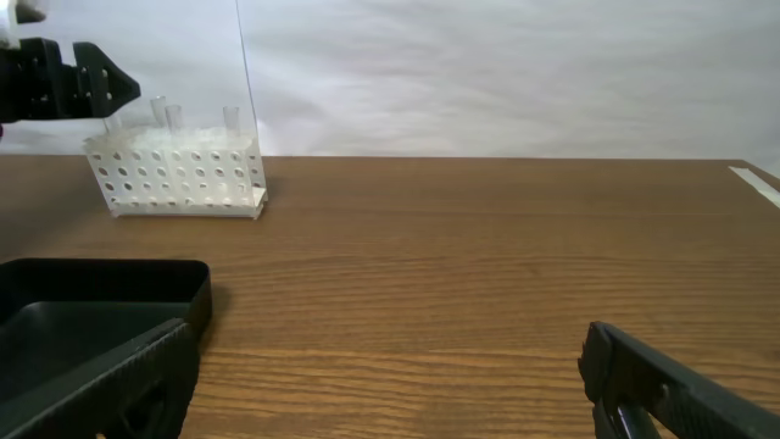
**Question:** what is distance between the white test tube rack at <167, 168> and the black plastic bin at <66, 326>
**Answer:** approx 19.2 centimetres

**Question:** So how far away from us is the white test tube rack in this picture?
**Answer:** Roughly 45.3 centimetres from the viewpoint.

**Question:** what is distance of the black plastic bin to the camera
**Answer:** Depth: 33.3 centimetres.

